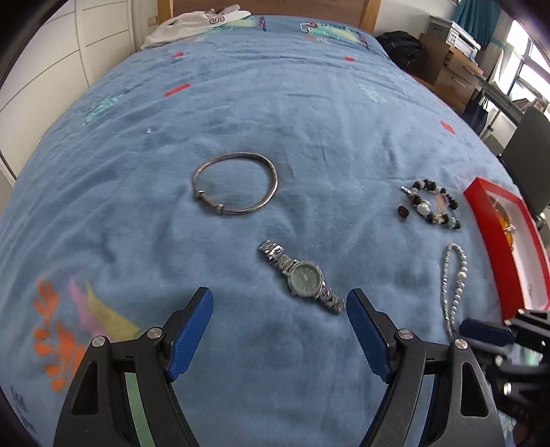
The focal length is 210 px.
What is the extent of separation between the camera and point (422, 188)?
17.9 centimetres

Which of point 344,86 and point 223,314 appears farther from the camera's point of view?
point 344,86

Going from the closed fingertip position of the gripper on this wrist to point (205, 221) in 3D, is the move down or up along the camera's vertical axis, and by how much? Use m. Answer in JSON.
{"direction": "up", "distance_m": 0.044}

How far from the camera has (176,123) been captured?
0.657ft

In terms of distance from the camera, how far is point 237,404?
0.095 m

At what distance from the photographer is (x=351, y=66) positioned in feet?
1.370

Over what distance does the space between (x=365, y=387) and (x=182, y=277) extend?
0.465ft

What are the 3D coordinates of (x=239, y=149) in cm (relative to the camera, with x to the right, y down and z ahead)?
(-3.7, -7.9, 18.3)

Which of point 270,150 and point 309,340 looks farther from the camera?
point 270,150

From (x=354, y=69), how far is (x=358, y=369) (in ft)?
2.017

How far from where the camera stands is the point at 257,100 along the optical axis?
9.20 inches

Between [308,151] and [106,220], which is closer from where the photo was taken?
[106,220]

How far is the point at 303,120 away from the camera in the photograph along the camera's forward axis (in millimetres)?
214

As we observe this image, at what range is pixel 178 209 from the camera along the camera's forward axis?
5.84 inches

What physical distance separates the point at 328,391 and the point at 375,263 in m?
0.095

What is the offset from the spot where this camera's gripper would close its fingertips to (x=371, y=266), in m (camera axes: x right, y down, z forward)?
(0.067, -0.011, 0.011)

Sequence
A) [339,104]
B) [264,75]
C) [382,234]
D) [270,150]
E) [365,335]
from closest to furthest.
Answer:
[365,335]
[382,234]
[270,150]
[339,104]
[264,75]

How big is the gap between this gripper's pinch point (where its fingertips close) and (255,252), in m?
0.030

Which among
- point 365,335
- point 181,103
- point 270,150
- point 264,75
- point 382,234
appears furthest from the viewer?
point 264,75

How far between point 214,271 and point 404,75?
3.044 feet

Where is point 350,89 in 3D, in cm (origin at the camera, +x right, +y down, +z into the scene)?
(13.0, -26.4, 30.3)

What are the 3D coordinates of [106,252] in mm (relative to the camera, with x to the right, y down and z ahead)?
(-134, 14, 124)

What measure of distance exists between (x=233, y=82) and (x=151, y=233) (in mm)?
274

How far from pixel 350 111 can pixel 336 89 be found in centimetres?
8.3

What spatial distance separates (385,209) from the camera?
0.164m

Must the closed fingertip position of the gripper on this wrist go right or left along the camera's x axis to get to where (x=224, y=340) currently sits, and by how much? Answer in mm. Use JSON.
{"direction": "left", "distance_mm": 32}

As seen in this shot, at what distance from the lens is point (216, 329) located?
11.5 cm
